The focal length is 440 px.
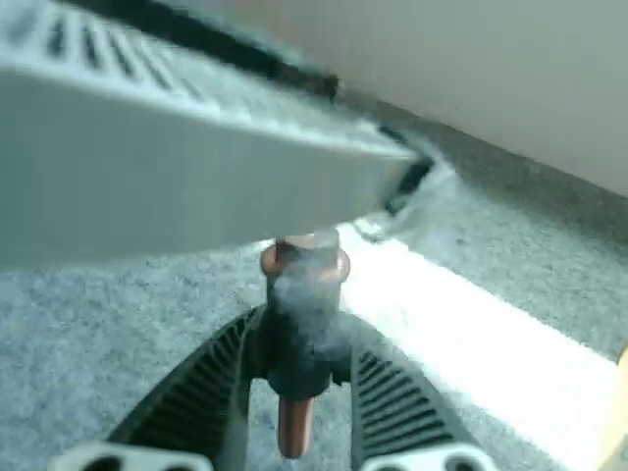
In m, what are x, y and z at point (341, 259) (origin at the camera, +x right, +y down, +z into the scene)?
(0.004, 0.006, 0.104)

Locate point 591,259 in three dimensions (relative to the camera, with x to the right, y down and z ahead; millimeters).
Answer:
(192, 17, 320)

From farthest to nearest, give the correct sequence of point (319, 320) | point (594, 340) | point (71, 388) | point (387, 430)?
point (594, 340), point (71, 388), point (319, 320), point (387, 430)

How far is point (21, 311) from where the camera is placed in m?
0.23

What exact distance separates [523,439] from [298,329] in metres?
0.16

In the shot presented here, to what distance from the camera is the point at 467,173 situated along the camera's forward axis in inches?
15.41

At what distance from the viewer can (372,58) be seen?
48.1 centimetres

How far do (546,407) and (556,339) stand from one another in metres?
0.05

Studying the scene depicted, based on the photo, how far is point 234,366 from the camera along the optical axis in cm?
10.0

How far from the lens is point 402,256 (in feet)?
0.97

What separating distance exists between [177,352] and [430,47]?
0.37 meters

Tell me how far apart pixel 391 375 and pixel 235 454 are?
0.116ft

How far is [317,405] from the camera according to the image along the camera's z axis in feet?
0.68

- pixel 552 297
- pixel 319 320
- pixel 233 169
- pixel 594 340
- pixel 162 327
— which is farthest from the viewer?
pixel 552 297

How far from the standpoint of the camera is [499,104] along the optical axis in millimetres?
425

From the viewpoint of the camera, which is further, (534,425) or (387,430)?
(534,425)

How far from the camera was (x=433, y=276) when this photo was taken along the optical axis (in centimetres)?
28.5

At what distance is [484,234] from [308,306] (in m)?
0.25

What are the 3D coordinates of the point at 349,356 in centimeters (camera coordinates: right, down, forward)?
(0.6, 3.0, 11.2)

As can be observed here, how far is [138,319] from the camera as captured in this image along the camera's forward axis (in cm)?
23.1

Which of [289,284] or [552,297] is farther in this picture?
[552,297]

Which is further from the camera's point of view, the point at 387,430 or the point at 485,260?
the point at 485,260

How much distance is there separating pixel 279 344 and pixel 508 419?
0.521ft
